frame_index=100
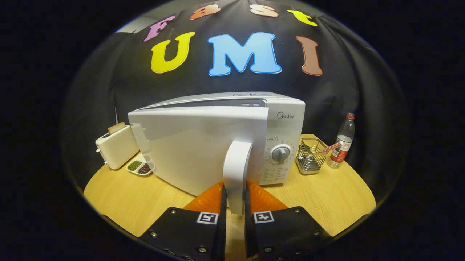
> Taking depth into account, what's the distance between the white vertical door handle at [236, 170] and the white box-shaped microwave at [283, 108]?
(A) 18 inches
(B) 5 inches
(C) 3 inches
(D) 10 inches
(B) 5 inches
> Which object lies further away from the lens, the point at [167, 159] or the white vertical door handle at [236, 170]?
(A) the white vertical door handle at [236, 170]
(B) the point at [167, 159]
(B) the point at [167, 159]
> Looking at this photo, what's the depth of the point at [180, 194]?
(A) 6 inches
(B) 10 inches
(B) 10 inches
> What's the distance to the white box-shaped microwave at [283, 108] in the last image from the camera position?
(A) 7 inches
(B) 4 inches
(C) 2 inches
(A) 7 inches
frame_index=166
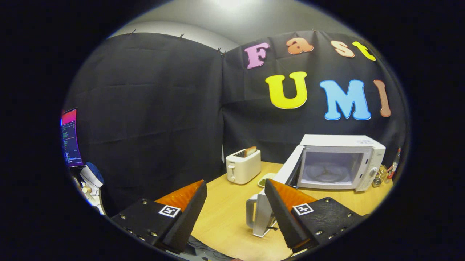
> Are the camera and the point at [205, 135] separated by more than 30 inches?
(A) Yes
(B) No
(A) Yes
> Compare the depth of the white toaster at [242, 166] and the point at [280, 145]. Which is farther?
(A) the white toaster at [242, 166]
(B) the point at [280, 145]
(B) the point at [280, 145]
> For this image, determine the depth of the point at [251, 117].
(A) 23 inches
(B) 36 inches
(B) 36 inches
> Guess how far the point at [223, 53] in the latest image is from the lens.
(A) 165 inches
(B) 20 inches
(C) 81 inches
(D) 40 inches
(D) 40 inches
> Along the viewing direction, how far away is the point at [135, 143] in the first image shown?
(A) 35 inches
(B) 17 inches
(B) 17 inches
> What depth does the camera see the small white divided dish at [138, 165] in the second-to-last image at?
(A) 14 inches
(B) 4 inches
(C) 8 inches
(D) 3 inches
(A) 14 inches
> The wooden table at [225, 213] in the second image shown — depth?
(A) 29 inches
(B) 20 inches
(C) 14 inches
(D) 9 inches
(C) 14 inches
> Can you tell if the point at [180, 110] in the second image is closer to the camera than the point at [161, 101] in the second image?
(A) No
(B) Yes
(A) No
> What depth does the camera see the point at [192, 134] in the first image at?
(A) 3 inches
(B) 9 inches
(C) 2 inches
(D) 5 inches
(D) 5 inches
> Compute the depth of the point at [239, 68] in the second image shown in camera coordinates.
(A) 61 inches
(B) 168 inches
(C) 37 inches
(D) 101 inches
(C) 37 inches
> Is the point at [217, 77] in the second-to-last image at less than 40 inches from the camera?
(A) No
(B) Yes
(B) Yes
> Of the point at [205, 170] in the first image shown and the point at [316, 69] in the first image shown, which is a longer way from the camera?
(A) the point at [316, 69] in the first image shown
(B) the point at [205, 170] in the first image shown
(A) the point at [316, 69] in the first image shown
